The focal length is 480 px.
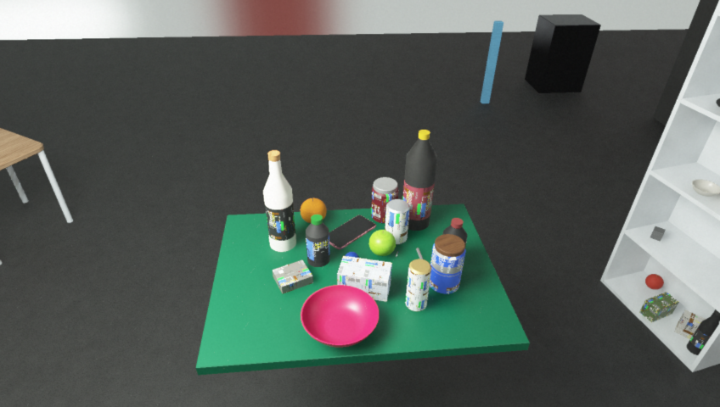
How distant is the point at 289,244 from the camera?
1368 mm

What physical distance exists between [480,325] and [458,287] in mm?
126

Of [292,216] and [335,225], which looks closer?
[292,216]

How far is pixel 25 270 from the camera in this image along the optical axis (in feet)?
7.41

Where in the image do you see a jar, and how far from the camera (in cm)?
(382,197), 142.1 cm

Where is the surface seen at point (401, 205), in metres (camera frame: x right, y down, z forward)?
(0.116, 0.006, 1.355)

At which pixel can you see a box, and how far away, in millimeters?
(292, 276), 1251 millimeters

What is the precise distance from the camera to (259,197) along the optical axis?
9.111 feet

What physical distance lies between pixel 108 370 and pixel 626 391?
1.95 metres

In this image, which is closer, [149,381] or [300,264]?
[300,264]

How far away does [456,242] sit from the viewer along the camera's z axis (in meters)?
1.20

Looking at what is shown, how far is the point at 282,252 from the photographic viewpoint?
1370 millimetres

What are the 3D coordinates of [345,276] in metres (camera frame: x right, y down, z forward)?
(-0.035, 0.183, 1.198)

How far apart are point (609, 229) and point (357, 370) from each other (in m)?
1.61

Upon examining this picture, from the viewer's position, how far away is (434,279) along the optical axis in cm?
123.1

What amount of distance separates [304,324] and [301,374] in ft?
2.69

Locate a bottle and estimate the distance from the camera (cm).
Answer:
(419, 181), 135.5 cm

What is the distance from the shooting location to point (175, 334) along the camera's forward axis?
1969 mm

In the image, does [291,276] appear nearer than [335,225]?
Yes

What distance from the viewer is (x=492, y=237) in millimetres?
2504
